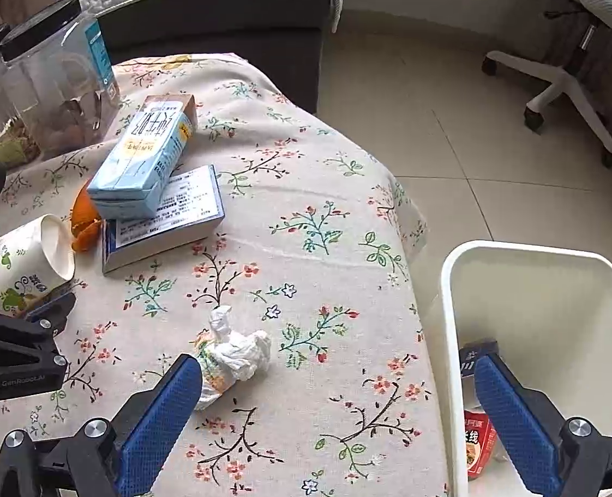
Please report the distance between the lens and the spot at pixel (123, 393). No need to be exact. About 18 cm from the camera.
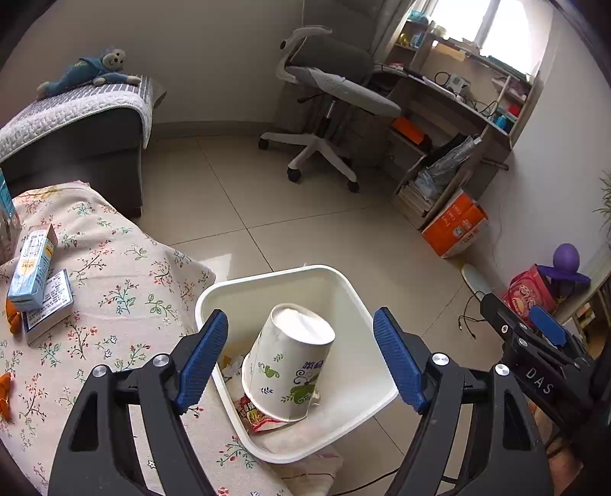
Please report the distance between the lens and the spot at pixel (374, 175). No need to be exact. About 143 cm from the camera.
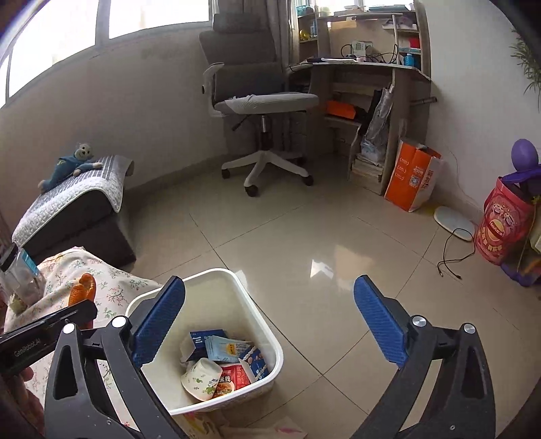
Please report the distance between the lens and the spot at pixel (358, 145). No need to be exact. About 106 cm from the camera.
